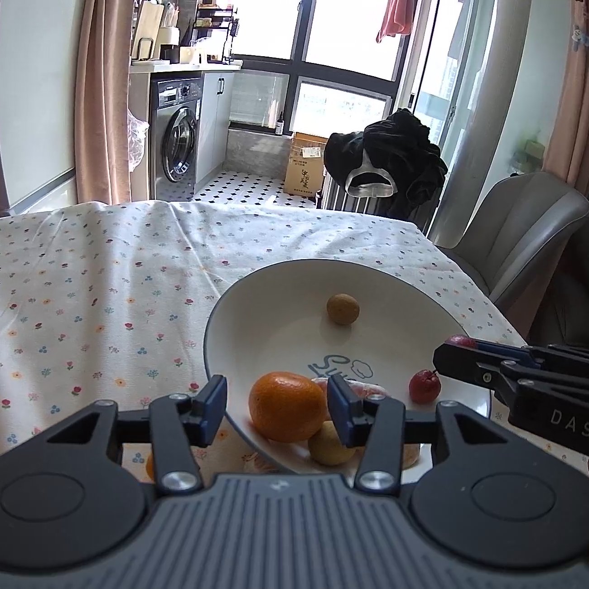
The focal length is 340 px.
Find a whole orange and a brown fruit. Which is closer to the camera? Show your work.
Whole orange: pixel (288, 407), depth ≈ 16.7 cm
Brown fruit: pixel (344, 309), depth ≈ 27.9 cm
Compare the depths: 16.7 < 27.9
Answer: whole orange
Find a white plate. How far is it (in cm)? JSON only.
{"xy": [271, 321], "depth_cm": 26.3}
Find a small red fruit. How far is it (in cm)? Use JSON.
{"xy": [424, 387], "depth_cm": 22.3}
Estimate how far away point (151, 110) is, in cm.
129.9
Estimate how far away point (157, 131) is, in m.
1.40
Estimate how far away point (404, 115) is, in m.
1.04
